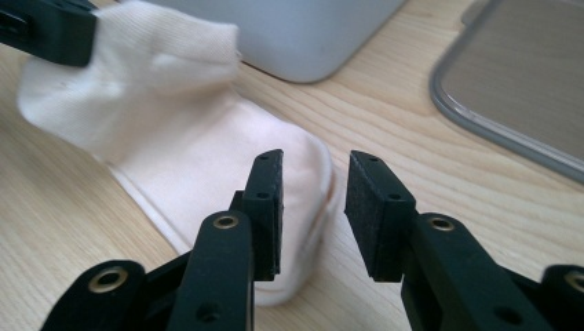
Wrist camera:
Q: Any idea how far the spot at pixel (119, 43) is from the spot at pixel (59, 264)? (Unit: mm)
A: 105
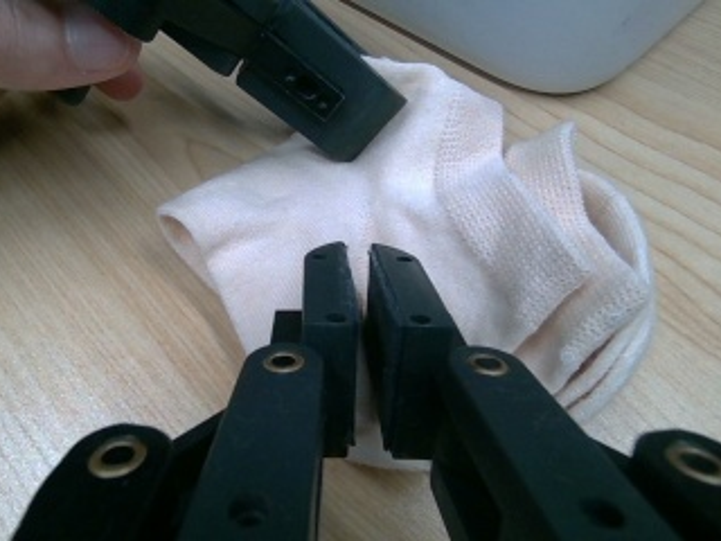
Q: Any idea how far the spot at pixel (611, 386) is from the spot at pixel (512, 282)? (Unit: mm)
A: 30
